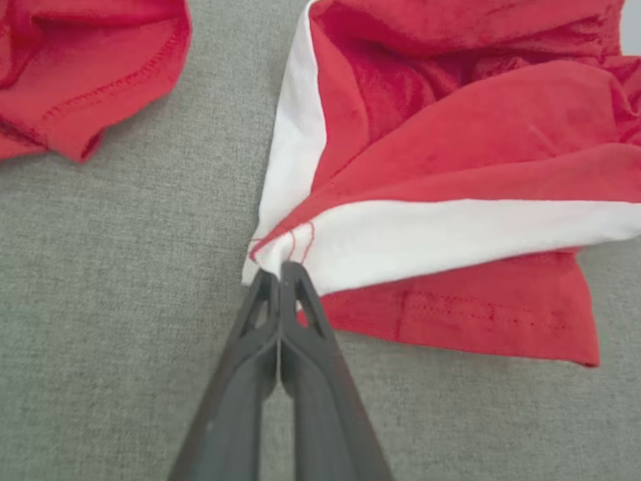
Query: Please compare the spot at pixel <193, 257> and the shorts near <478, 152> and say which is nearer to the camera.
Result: the spot at pixel <193, 257>
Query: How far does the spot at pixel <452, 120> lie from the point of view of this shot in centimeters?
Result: approx. 17 cm
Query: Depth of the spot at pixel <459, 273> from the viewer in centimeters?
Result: approx. 15 cm
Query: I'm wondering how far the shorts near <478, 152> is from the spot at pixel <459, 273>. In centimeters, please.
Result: approx. 5 cm
